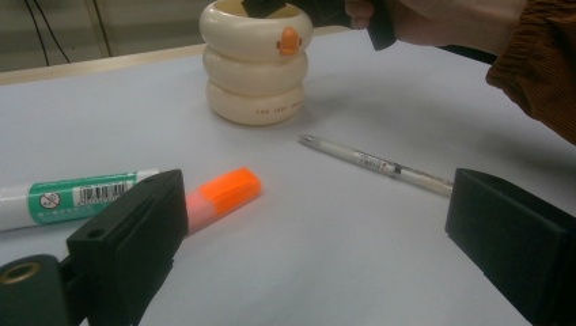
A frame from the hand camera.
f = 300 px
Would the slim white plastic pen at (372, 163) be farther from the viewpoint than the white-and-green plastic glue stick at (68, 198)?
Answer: Yes.
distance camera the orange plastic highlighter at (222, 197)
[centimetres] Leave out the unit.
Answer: 20.0
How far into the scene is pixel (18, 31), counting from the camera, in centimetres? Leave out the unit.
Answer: 101.5
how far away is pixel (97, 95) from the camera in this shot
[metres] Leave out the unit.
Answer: 0.310
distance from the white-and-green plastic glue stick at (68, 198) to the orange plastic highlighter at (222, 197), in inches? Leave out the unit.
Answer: 3.5
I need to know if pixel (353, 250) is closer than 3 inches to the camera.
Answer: No.
